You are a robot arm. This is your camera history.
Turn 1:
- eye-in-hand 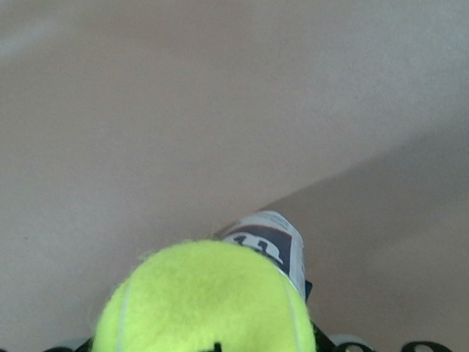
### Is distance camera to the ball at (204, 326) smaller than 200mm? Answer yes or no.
yes

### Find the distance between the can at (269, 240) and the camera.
approximately 260mm

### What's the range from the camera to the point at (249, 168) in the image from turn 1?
approximately 387mm

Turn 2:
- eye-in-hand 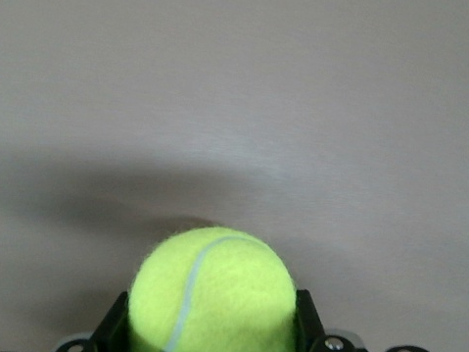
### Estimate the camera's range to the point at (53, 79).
approximately 192mm

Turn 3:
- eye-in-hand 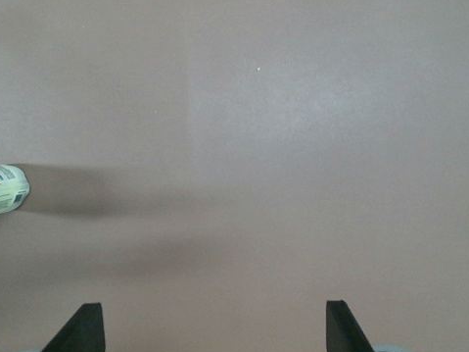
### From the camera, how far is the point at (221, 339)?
approximately 619mm

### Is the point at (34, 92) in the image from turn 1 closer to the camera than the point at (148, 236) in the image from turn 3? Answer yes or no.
yes

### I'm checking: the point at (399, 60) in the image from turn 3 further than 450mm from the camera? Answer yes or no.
yes

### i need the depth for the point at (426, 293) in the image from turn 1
approximately 369mm

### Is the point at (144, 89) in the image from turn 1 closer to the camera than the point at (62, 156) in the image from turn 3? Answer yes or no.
yes

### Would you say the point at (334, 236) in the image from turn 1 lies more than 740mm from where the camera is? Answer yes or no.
no

